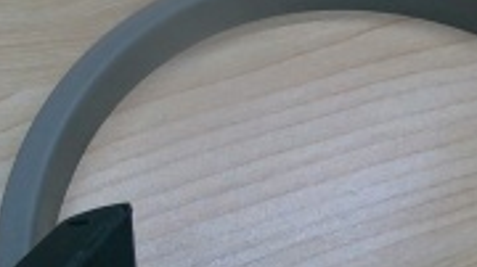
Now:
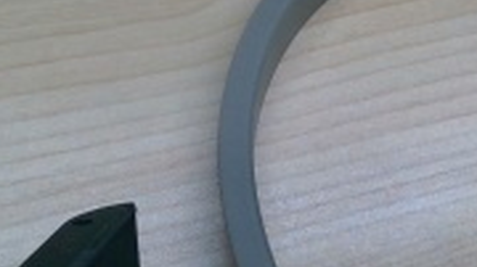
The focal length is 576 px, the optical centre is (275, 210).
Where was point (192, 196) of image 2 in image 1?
out of view
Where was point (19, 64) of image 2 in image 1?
out of view
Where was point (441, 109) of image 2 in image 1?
[256, 191]
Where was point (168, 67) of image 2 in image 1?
out of view
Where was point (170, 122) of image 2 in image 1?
out of view
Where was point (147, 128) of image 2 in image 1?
out of view
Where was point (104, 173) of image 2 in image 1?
out of view
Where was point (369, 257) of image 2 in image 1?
out of view
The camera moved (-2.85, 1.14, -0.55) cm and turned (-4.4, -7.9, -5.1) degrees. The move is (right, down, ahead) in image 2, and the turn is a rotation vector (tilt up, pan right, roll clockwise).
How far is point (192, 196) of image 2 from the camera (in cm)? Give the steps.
In image 1: out of view, so can't triangulate
Estimated depth ≈ 14.0 cm
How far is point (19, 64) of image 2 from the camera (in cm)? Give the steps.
In image 1: out of view, so can't triangulate
Estimated depth ≈ 15.3 cm
